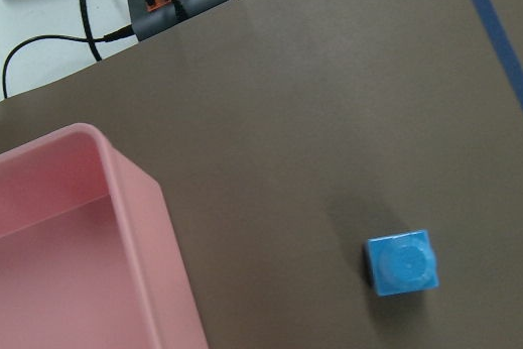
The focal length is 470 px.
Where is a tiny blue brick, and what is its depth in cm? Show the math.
Location: (401, 264)
Opposite edges: (368, 269), (436, 258)
Size in the image = sqrt((436 - 368)^2 + (269 - 258)^2) = 69 px
Physical size: about 3.6 cm
Depth = focal length * physical size / size in the image = 470 * 3.6 / 69 = 24.5 cm
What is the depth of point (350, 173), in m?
0.300
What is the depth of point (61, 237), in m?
0.339
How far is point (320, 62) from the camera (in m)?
0.312
